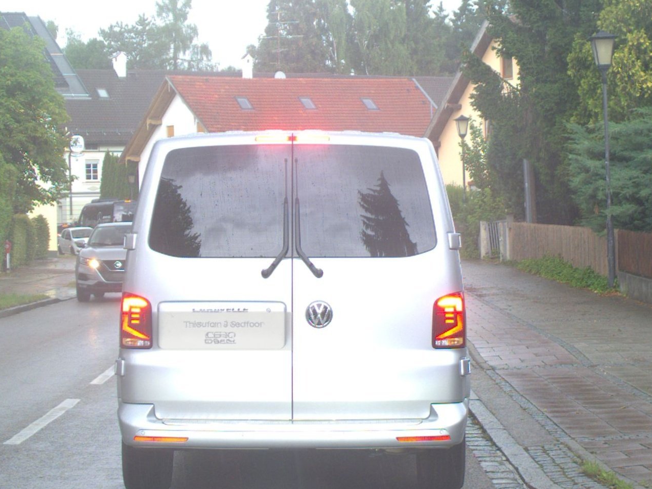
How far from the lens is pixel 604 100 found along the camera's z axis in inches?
1293

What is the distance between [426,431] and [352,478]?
435 mm

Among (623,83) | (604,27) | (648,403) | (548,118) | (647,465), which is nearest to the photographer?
(647,465)

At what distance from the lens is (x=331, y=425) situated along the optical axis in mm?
8689

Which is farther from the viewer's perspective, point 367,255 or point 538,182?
point 538,182

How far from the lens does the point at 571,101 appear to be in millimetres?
34561

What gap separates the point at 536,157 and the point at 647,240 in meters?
8.81

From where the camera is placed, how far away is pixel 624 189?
28684mm

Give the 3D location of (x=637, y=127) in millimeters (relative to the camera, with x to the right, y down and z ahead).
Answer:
(5208, -1945, 29337)

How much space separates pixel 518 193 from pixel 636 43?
12.9 metres

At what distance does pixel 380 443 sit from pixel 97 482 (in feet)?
4.60

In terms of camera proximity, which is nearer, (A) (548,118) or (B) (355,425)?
(B) (355,425)

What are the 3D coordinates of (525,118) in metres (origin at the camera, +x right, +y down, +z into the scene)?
(4.11, -2.58, 36.12)

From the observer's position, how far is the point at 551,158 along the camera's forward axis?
36.2 meters

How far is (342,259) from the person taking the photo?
8715 mm

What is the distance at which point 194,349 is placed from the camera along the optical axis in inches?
344

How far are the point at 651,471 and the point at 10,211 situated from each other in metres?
41.1

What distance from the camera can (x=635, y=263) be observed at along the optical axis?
28.8m

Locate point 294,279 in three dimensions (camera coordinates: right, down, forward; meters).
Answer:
(-0.16, 0.17, 8.67)

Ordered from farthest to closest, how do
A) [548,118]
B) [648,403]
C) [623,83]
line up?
[548,118]
[623,83]
[648,403]

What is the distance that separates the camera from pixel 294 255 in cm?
866

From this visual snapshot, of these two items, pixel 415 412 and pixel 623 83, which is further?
pixel 623 83

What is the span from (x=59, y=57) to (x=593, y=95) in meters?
26.7
